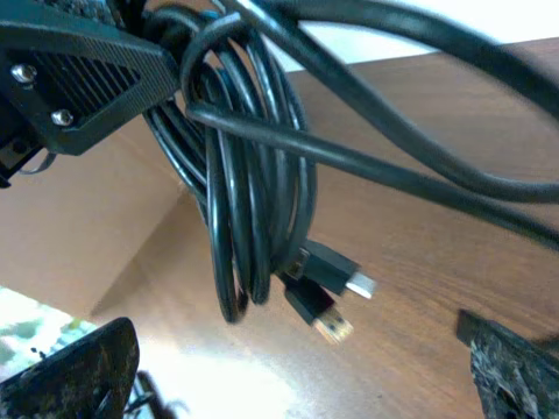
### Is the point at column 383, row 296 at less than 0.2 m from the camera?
No

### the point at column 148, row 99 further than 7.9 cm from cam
Yes

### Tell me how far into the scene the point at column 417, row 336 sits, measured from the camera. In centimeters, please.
About 38.7 cm

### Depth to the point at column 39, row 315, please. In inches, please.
About 92.4 in

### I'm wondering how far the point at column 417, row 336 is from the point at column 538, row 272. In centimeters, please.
About 13.3 cm

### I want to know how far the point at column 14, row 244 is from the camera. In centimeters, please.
About 85.4 cm

